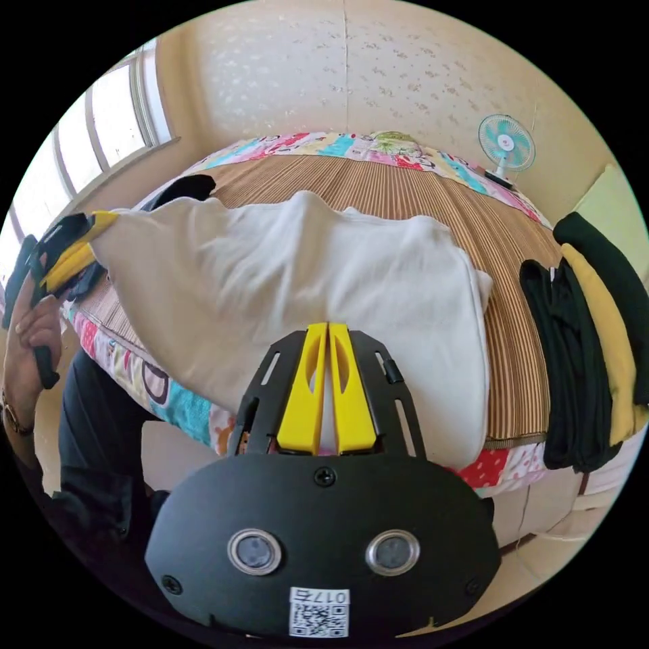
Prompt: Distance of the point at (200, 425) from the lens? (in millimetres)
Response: 203 millimetres

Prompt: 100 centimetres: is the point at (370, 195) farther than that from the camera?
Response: No

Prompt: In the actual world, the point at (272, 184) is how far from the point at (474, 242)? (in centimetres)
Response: 61 centimetres

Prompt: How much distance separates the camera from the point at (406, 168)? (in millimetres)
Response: 611 millimetres

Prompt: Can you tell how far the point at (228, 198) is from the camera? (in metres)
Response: 0.47 metres

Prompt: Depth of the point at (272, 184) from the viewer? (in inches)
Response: 20 inches

